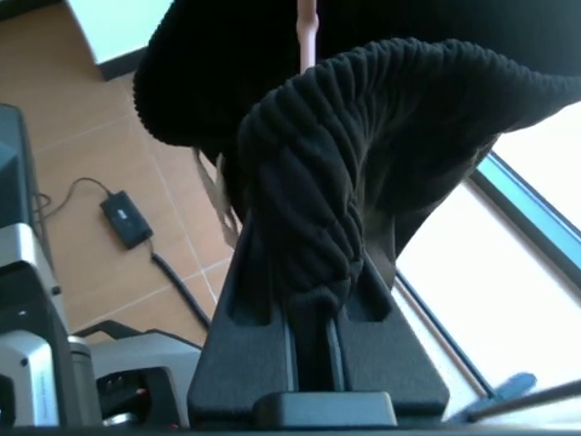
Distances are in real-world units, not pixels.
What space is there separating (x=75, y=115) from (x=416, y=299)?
1.52 metres

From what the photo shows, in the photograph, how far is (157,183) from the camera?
1.41 metres

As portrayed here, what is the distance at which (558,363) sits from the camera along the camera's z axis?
100.4cm

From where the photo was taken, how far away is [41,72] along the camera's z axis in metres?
1.76

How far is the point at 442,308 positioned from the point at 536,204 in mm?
455

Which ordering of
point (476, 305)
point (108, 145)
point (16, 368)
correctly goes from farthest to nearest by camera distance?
1. point (108, 145)
2. point (476, 305)
3. point (16, 368)

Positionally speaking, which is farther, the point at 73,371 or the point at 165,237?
the point at 165,237

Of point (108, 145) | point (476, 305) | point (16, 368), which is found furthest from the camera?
point (108, 145)

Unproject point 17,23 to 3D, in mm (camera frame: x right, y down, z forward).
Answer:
(-1457, -1039, 1972)

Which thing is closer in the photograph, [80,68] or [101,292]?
[101,292]

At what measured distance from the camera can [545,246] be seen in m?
1.19

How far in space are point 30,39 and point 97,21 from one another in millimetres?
609

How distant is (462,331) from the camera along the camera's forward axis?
1057 millimetres

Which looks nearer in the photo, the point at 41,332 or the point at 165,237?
the point at 41,332

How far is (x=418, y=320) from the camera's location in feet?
3.61

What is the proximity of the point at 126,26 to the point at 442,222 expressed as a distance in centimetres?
151.0

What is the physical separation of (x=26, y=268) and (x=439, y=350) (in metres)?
1.00

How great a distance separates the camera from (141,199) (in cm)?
137.9

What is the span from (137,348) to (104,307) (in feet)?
1.27

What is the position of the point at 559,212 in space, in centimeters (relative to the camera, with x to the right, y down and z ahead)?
(80.9, -1.6, 122.6)

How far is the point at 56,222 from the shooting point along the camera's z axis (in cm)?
134.0

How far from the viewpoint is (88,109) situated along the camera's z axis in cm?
162.0

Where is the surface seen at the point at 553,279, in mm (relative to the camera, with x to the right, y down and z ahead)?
(723, 169, 1120)
